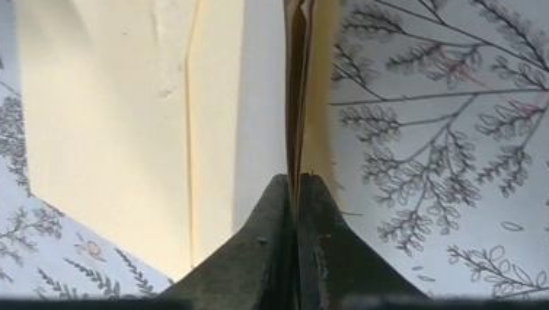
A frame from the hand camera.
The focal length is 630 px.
1. How far do you reckon the spot at (519, 235) is from the spot at (370, 124)?
1) 7.6 centimetres 2) 5.3 centimetres
2)
2. how far away is the spot at (123, 189) from the camera in this shot
1) 15.0 centimetres 2) 8.5 centimetres 3) 26.4 centimetres 4) 46.3 centimetres
3)
3. Estimate how far the spot at (86, 72) lies from the spot at (77, 25) in the physical scene.
1.9 centimetres.
4. Give the depth of the spot at (86, 72) relative to the camera.
1) 23.9 centimetres 2) 14.3 centimetres
1)
